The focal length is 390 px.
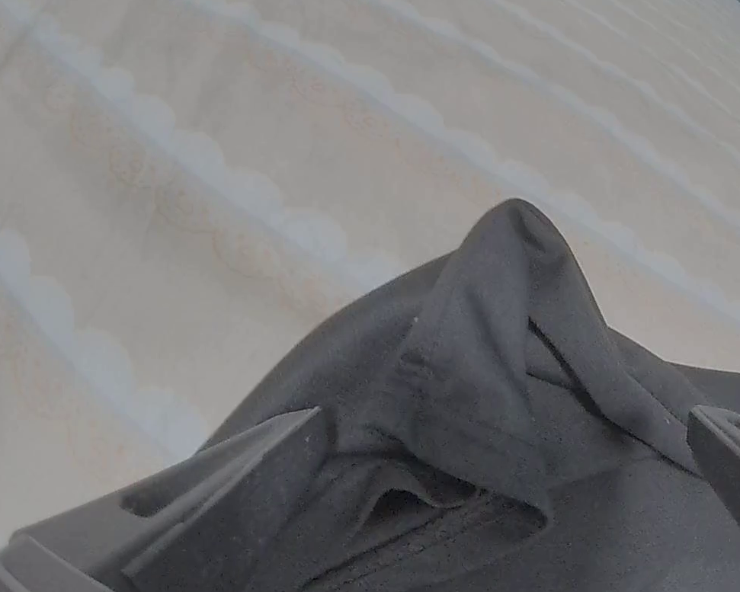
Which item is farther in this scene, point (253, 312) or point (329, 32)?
point (329, 32)

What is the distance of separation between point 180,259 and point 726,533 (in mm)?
217

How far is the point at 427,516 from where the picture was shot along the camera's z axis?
4.07 inches

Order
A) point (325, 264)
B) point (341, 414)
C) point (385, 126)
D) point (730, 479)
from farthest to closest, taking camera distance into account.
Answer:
point (385, 126), point (325, 264), point (341, 414), point (730, 479)

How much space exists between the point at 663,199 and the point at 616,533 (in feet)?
0.527

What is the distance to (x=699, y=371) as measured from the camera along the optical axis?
0.125m

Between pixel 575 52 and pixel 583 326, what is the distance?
20.1 centimetres

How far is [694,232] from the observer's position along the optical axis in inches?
6.10

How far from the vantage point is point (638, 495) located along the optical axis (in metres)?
0.108

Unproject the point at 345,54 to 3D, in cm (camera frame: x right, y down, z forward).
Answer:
(-1.8, -11.2, 17.1)

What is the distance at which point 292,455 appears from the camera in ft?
0.297

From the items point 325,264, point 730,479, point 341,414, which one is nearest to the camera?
point 730,479

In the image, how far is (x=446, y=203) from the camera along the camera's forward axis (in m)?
0.146

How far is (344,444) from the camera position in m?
0.107

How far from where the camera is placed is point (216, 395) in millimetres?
115

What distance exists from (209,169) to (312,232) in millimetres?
45

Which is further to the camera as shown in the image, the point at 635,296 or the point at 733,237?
the point at 733,237

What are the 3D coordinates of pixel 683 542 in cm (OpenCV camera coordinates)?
(10.0, 9.5, 10.1)

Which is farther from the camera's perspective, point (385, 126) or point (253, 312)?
point (385, 126)

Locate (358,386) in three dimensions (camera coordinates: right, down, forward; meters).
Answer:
(-0.004, 0.025, 0.113)

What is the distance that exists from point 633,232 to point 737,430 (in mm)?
116

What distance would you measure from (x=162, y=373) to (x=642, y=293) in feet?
0.571

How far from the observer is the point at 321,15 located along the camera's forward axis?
18.1cm
